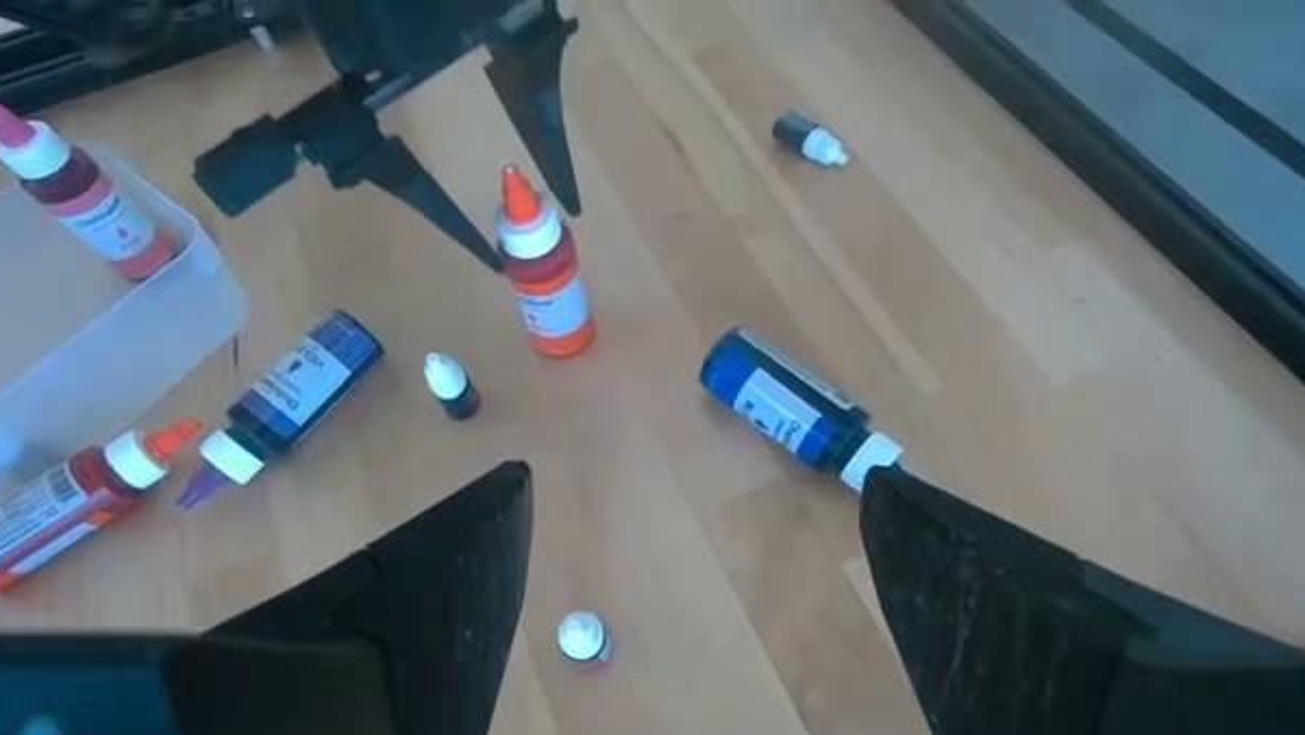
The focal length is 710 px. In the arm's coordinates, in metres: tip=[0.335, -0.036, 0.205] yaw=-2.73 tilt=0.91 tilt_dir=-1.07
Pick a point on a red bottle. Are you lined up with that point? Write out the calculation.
Red bottle: pixel (90, 490)
Spot straight below the gripper: (713, 706)
Offset right in the picture ≈ -0.285 m
Offset up in the picture ≈ 0.090 m
Picture right, in the arm's axes = (cos(yaw), sin(yaw)) = (cos(-2.73), sin(-2.73)) = (-0.916, -0.400)
Picture up, in the arm's axes = (-sin(yaw), cos(yaw)) = (0.400, -0.916)
Move = offset right × picture right + offset up × picture up = -0.285 × (-0.916, -0.400) + 0.090 × (0.400, -0.916) = (0.297, 0.032) m
New position = tip + move = (0.335, -0.036) + (0.297, 0.032) = (0.632, -0.004) m
Length of the move = √(0.297² + 0.032²) = 0.299 m
Lined up (within 0.02 m)? 0.299 ≥ 0.02, so no
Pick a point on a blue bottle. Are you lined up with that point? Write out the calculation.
Blue bottle: pixel (316, 372)
Spot straight below the gripper: (713, 706)
Offset right in the picture ≈ -0.186 m
Offset up in the picture ≈ 0.149 m
Picture right, in the arm's axes = (cos(yaw), sin(yaw)) = (cos(-2.73), sin(-2.73)) = (-0.916, -0.400)
Picture up, in the arm's axes = (-sin(yaw), cos(yaw)) = (0.400, -0.916)
Move = offset right × picture right + offset up × picture up = -0.186 × (-0.916, -0.400) + 0.149 × (0.400, -0.916) = (0.230, -0.062) m
New position = tip + move = (0.335, -0.036) + (0.230, -0.062) = (0.565, -0.098) m
Length of the move = √(0.230² + (-0.062)²) = 0.238 m
Lined up (within 0.02 m)? 0.238 ≥ 0.02, so no
